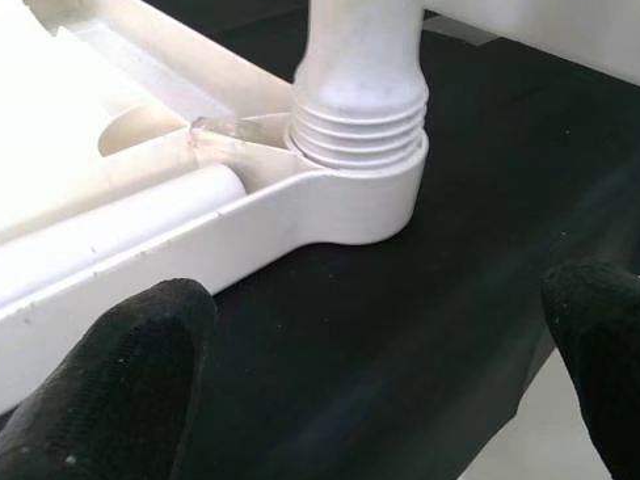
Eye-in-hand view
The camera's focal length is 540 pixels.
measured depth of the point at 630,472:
75 millimeters.
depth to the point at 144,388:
73 millimeters.
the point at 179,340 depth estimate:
82 millimeters.
